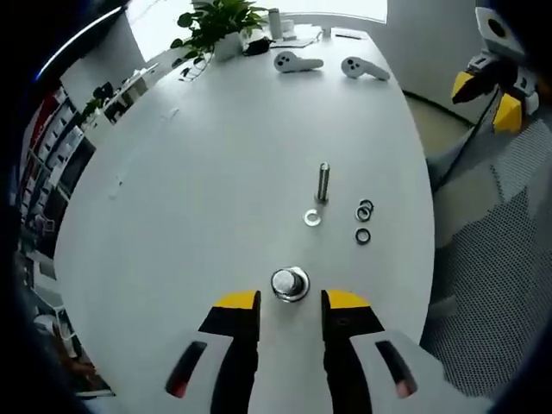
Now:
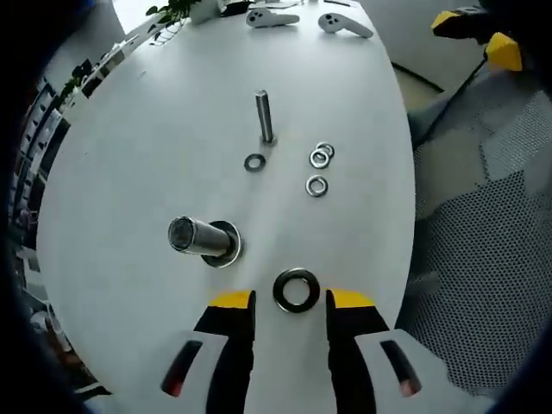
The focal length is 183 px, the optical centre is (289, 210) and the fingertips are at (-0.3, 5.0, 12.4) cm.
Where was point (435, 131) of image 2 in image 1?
[452, 174]
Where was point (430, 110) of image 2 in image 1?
[447, 158]
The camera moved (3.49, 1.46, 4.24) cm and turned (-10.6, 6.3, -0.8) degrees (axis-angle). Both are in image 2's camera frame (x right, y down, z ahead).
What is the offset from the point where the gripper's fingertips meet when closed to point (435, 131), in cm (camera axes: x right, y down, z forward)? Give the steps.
Same point in image 1: (452, 174)
Lens distortion: too large to triangulate
Estimated depth ≈ 15.7 cm
Right of the camera ≈ 18.2 cm
Down from the camera ≈ -9.8 cm
Offset = (right, down, depth) - fingertips = (18.2, -9.8, 15.7) - (-0.3, 5.0, 12.4) = (18.5, -14.8, 3.3) cm
Between the fingers? no
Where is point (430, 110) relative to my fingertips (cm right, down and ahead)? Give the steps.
Same point in image 1: (447, 158)
Lens distortion: too large to triangulate
Estimated depth ≈ 15.4 cm
Right of the camera ≈ 17.9 cm
Down from the camera ≈ -12.6 cm
Offset = (right, down, depth) - fingertips = (17.9, -12.6, 15.4) - (-0.3, 5.0, 12.4) = (18.2, -17.6, 3.0) cm
Between the fingers? no
